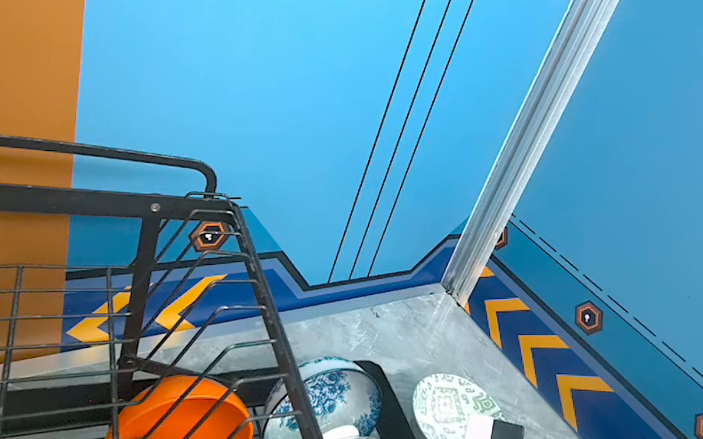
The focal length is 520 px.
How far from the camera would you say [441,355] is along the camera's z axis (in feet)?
2.370

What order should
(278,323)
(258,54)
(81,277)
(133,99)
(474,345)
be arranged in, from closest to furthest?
(278,323) → (133,99) → (258,54) → (81,277) → (474,345)

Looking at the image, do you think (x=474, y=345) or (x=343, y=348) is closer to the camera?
(x=343, y=348)

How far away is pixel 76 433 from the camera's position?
0.472 m

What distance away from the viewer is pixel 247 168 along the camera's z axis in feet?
1.882

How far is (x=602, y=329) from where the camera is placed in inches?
27.81

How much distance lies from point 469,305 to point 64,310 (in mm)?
616

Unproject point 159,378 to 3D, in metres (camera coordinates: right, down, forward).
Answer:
(-0.160, 0.126, 0.459)

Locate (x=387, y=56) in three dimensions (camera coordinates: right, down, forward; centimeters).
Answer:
(4.3, -17.4, 58.6)

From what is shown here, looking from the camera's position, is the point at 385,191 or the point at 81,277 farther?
the point at 385,191

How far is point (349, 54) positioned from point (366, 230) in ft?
0.822

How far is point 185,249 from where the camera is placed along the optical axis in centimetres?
57.5

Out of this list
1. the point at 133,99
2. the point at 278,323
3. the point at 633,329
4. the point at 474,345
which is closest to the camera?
the point at 278,323

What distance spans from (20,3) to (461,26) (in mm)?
434

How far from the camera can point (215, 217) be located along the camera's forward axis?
0.380 meters

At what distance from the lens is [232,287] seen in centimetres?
65.6

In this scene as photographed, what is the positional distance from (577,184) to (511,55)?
0.665ft

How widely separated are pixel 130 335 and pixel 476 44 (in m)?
0.493

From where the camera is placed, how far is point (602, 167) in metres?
0.697

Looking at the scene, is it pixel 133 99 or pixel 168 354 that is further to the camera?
pixel 168 354

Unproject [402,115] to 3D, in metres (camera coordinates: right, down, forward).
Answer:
(0.067, -0.123, 0.648)

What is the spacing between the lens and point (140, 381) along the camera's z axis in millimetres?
462

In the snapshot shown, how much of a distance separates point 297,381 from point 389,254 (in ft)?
1.749
